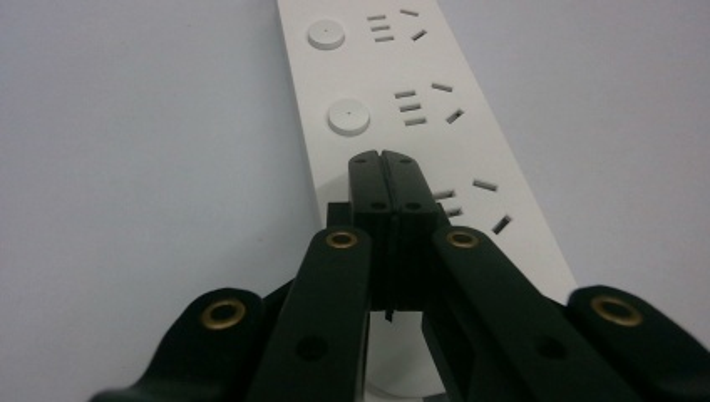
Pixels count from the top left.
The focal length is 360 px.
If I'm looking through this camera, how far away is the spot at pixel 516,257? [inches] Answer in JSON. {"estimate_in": 4.2}
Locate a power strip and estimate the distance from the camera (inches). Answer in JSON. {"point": [419, 118], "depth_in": 5.1}
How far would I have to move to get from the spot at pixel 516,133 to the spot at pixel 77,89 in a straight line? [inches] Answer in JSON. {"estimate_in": 8.1}
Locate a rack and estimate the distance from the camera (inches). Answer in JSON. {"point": null, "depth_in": null}
